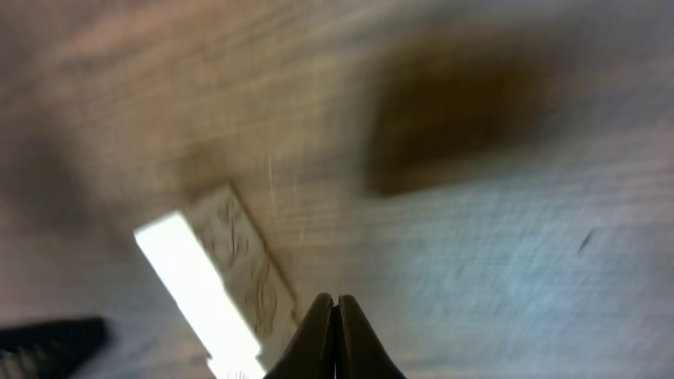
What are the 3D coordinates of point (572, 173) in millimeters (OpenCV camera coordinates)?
(67, -4, 95)

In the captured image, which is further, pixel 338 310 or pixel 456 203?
pixel 456 203

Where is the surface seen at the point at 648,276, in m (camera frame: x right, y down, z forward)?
(0.091, 0.026, 0.098)

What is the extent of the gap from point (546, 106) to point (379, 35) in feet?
0.164

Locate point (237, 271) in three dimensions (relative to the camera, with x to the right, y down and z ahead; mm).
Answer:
(-37, 32, 131)

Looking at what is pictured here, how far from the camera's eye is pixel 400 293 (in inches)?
5.19

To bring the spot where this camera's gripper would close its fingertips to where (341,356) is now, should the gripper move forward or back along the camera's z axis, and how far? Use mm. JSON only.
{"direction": "back", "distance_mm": 27}

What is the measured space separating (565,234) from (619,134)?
1.24 inches

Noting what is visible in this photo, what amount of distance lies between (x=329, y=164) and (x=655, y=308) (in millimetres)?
108

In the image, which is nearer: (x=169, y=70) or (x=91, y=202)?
(x=169, y=70)

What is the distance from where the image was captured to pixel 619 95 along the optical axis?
0.277 ft

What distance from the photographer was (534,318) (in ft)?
0.379

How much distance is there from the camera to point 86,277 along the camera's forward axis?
0.216 metres

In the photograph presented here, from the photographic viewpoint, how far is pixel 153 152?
151 mm

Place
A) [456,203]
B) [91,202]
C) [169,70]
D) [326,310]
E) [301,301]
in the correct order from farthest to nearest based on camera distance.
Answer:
[91,202]
[301,301]
[169,70]
[456,203]
[326,310]

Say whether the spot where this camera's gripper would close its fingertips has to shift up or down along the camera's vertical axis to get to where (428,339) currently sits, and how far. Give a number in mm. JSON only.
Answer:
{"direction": "down", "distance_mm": 26}

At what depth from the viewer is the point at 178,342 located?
0.673 feet

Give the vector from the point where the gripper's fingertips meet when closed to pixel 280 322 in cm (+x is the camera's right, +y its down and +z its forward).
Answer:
(-2.2, 2.2, 4.9)

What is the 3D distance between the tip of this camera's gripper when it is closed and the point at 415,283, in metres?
0.045

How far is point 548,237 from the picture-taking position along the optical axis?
0.340 feet

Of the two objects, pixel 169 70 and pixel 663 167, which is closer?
pixel 663 167

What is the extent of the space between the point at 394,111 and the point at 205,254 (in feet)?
0.267

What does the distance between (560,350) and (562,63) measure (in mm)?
95

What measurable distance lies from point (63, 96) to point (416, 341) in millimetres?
193

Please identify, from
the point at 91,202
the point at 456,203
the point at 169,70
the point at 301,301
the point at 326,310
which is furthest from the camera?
the point at 91,202

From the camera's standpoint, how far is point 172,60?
0.129m

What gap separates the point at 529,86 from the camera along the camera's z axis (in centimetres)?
9.1
